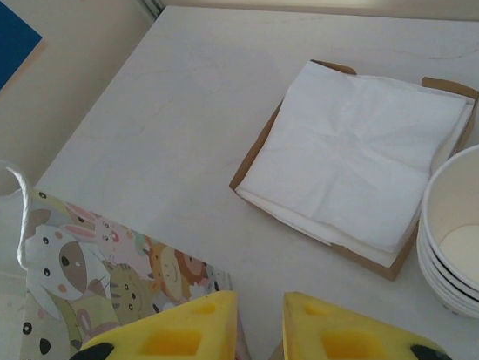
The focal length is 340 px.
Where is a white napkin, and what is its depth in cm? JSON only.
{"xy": [339, 171], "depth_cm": 38.3}
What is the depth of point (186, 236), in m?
0.48
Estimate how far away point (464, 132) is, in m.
0.35
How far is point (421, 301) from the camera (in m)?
0.33
